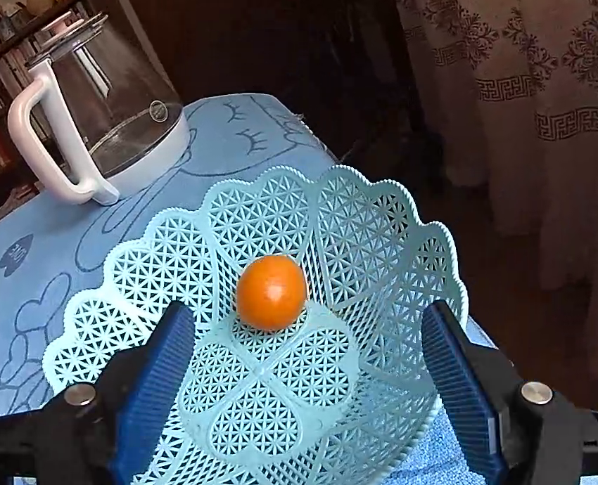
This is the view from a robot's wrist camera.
How far is the surface at (x=580, y=255) away from the surface at (x=148, y=209)?
[1] 162 cm [2] 80 cm [3] 40 cm [4] 329 cm
2
From the camera, how far is the surface at (x=126, y=340)?
[1] 24 cm [2] 38 cm
1
What depth does the camera see the surface at (x=340, y=225) at?
[1] 24 cm [2] 36 cm
1
what's the real distance the surface at (x=290, y=224) to the surface at (x=39, y=213)
[1] 63 cm [2] 43 cm
2
the depth at the surface at (x=290, y=224)?
[1] 26 cm [2] 56 cm
1
i need the depth for the surface at (x=580, y=255)
[1] 45 cm [2] 75 cm
2
is the surface at (x=395, y=74) closer than 84 cm to the camera
[1] Yes [2] No
2
